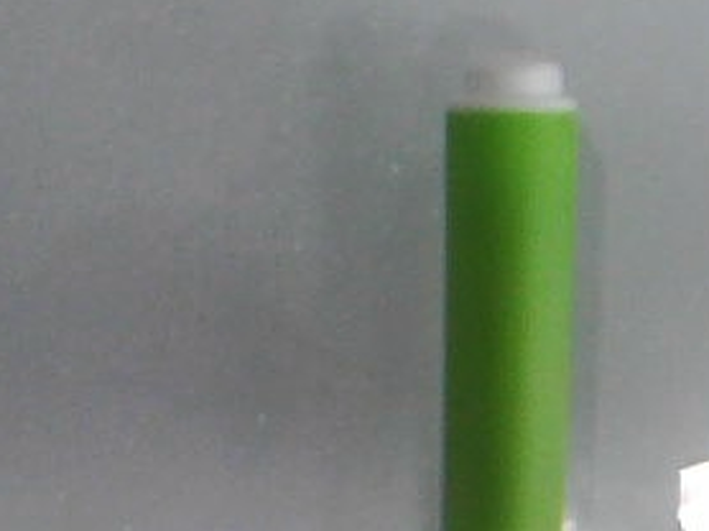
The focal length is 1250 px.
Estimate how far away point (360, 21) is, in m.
0.159
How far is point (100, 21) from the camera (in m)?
0.160
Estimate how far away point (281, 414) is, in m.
0.167
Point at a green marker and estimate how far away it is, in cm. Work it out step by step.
Location: (511, 134)
Edges: (445, 462), (565, 464)
Apparent size = sqrt((565 - 445)^2 + (464 - 462)^2) = 120 px
Real size: about 1.6 cm
Distance = focal length * real size / apparent size = 1250 * 1.6 / 120 = 16.7 cm
